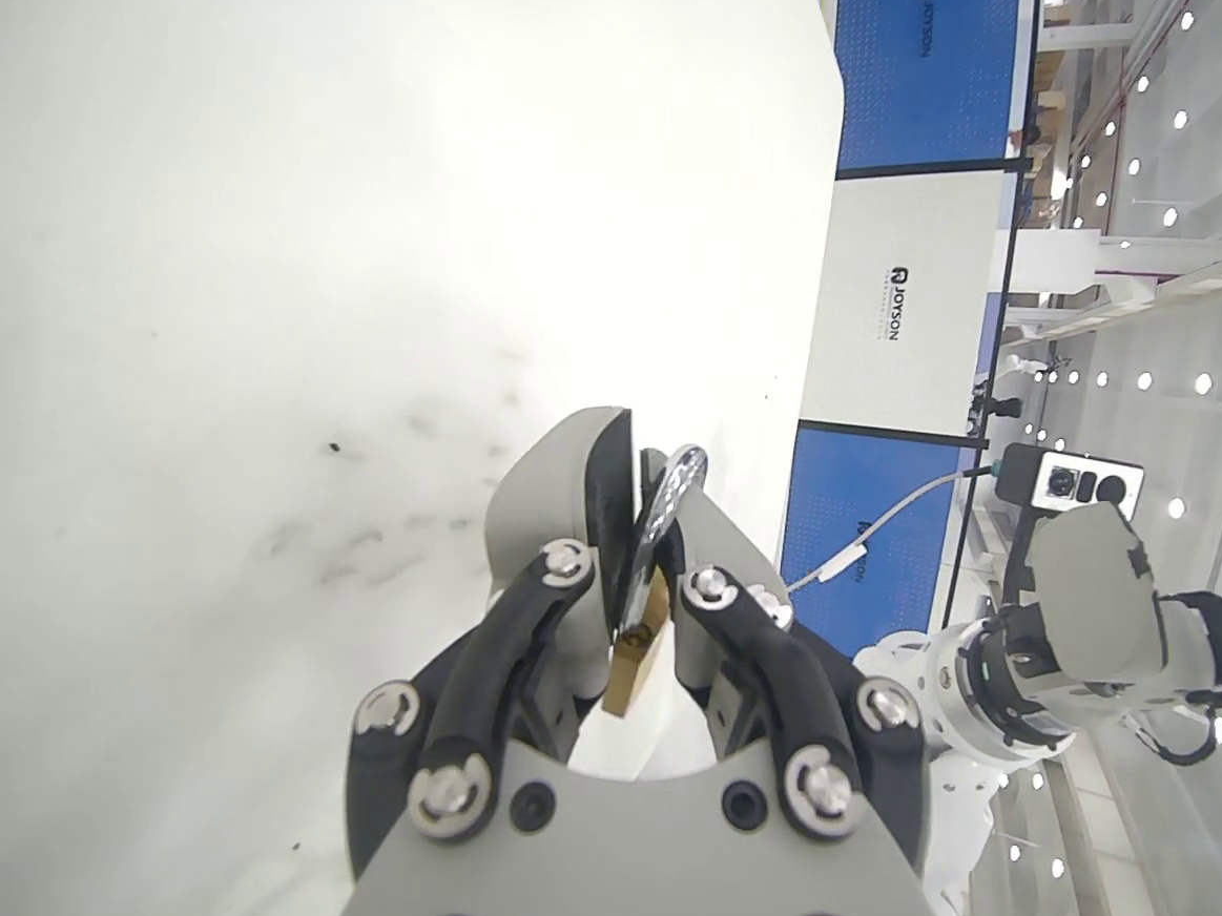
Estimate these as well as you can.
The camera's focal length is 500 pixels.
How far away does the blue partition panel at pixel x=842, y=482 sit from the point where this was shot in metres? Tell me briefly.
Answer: The camera is 2.819 meters from the blue partition panel at pixel x=842, y=482.
